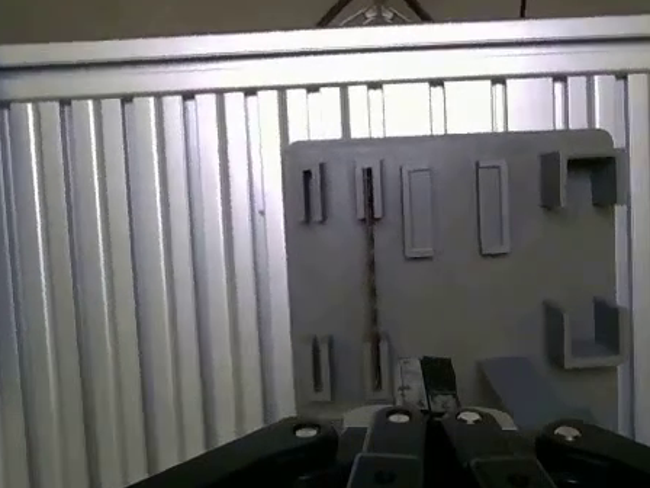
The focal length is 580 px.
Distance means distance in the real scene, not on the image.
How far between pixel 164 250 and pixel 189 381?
0.09m

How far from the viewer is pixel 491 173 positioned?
1.134 feet

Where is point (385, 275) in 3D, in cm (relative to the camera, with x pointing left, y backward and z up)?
(-3.8, -36.3, -2.0)

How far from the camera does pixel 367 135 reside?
1.187 ft

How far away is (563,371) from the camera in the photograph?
1.179ft

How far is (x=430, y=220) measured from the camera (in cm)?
35.1

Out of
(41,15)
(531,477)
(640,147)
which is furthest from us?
(41,15)

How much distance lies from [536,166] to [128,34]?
997 mm

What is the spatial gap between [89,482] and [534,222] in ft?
1.11

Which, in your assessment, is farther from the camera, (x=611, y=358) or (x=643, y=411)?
(x=643, y=411)

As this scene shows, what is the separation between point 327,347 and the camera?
352 mm

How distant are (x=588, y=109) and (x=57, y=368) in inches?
15.19

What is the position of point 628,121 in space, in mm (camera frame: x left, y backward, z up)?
(-195, -348, 78)

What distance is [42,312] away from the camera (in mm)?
391

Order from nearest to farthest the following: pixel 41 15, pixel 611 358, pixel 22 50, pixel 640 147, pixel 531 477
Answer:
pixel 531 477, pixel 611 358, pixel 640 147, pixel 22 50, pixel 41 15

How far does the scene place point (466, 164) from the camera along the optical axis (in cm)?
35.1

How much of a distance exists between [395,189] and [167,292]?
0.16 meters

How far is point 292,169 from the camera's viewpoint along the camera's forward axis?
354mm

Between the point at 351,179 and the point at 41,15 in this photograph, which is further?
the point at 41,15

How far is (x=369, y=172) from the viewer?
345mm

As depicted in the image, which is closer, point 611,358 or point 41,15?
point 611,358

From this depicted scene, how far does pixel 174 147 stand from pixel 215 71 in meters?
0.06

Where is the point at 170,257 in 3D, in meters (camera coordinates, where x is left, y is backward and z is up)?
(0.099, -0.381, -0.009)
